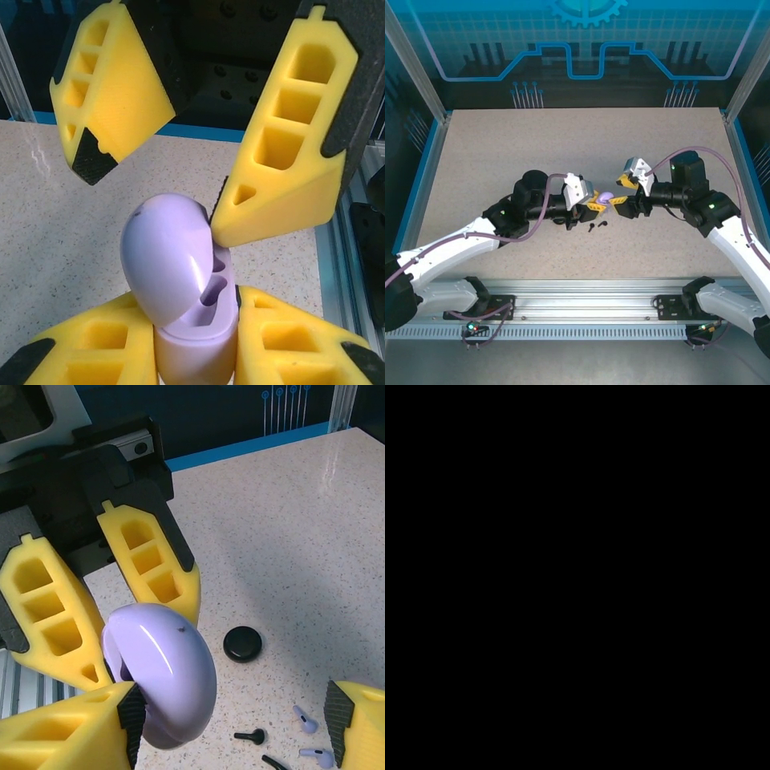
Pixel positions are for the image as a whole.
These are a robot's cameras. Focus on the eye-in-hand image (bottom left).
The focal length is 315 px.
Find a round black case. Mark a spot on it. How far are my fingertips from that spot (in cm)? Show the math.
Where the fingertips would meet: at (235, 697), depth: about 9.3 cm
Round black case: at (243, 643), depth: about 39.0 cm
Forward = object depth - fingertip depth = 39.0 - 9.3 = 29.7 cm
Right of the fingertips: about 1.5 cm
Down from the fingertips: about 4.3 cm
Straight-line distance = sqrt(forward^2 + right^2 + down^2) = sqrt(29.7^2 + 1.5^2 + 4.3^2) = 30.0 cm
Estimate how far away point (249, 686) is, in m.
0.374
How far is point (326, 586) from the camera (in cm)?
46.5
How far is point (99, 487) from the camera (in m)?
0.123
